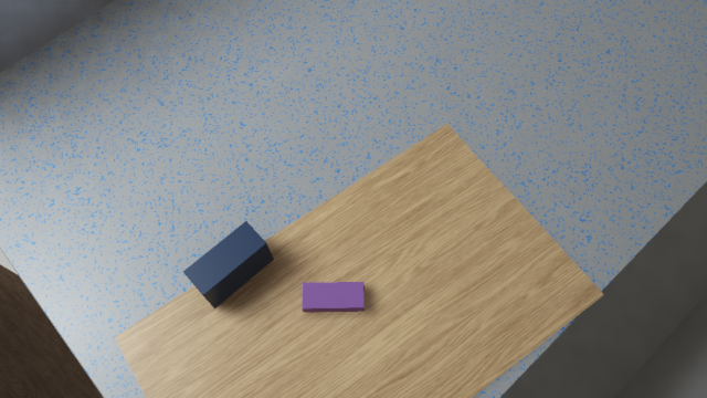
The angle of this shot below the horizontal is 65 deg.
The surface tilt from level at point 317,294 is 0 deg.
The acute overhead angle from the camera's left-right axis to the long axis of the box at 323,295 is 0 deg.
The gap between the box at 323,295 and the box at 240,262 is 7.0 centimeters.
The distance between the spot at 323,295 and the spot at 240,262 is 14.1 centimeters.
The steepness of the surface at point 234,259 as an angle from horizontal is 1 deg.
